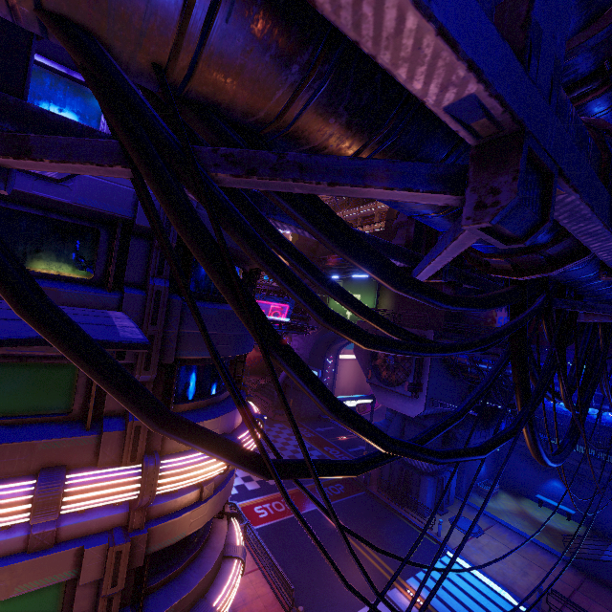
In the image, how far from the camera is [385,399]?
76.4 ft

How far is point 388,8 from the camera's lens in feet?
2.54

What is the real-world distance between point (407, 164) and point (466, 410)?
314 centimetres

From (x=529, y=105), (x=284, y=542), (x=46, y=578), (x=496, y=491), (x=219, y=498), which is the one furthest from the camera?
(x=496, y=491)

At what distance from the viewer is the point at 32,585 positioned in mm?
6070

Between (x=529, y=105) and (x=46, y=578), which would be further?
(x=46, y=578)

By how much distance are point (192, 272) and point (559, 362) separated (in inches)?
294

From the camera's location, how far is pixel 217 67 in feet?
4.09

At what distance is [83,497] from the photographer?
6020mm

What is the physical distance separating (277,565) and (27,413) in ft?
44.9

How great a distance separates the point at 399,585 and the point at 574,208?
21.2 m

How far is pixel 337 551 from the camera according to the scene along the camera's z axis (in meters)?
17.9

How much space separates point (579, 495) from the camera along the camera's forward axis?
78.3 ft

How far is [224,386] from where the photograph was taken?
10.2 metres

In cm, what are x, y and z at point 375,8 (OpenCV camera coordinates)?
(18, -76, 78)

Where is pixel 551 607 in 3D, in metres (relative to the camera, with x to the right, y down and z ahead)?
(12.30, 15.13, 15.34)

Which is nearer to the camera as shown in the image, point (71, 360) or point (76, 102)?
point (71, 360)

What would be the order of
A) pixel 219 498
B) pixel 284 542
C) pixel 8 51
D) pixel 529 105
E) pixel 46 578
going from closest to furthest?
pixel 529 105 → pixel 8 51 → pixel 46 578 → pixel 219 498 → pixel 284 542

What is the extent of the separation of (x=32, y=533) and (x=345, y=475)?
7.66 m

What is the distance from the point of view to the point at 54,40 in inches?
48.2

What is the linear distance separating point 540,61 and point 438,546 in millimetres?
25503

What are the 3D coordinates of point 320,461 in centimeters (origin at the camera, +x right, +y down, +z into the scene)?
(11, 118, 233)
